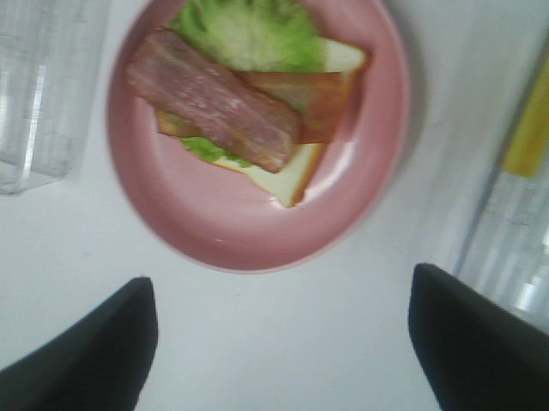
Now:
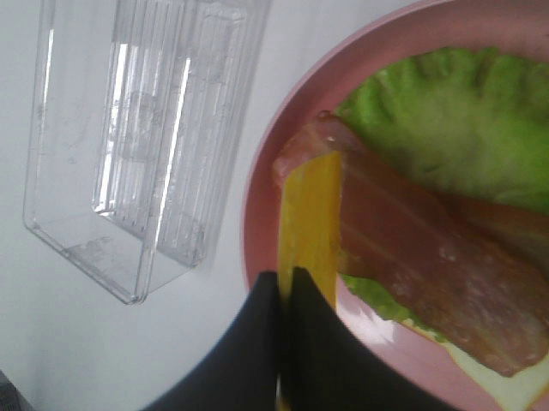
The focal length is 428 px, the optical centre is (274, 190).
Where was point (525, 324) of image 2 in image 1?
[282, 137]
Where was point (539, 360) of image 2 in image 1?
[291, 156]
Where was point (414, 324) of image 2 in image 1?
[228, 160]
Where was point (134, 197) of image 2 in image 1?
[3, 127]
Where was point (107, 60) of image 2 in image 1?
out of view
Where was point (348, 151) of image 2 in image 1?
[178, 50]
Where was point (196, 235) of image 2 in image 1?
[65, 149]
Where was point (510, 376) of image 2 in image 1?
[278, 172]
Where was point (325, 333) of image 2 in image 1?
on the gripper
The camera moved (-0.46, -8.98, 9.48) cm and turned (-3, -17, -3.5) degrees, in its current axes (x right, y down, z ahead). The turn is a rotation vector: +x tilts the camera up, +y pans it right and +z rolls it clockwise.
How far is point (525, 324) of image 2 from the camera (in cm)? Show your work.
Match in image 1: (282, 137)
Lens distortion: small
Without the rotation = (282, 137) rotated by (3, 17, 3.5) degrees = (418, 115)
Parallax in y = 115 - 324 = -209 px
Pixels from centre = 115 - 190 = -75 px
Depth = (focal length × move down - pixels from centre × move ahead) / parallax = (428 × (-8.98) - (-75) × 9.48) / (-209) = (-3843.44 - (-711)) / (-209) = -3132.44 / (-209) = 15.0 cm
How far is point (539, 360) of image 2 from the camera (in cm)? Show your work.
Match in image 1: (291, 156)
Lens distortion: small
Without the rotation = (291, 156) rotated by (3, 17, 3.5) degrees = (427, 136)
Parallax in y = 136 - 360 = -224 px
Pixels from centre = 136 - 190 = -54 px
Depth = (focal length × move down - pixels from centre × move ahead) / parallax = (428 × (-8.98) - (-54) × 9.48) / (-224) = (-3843.44 - (-511.92)) / (-224) = -3331.52 / (-224) = 14.9 cm
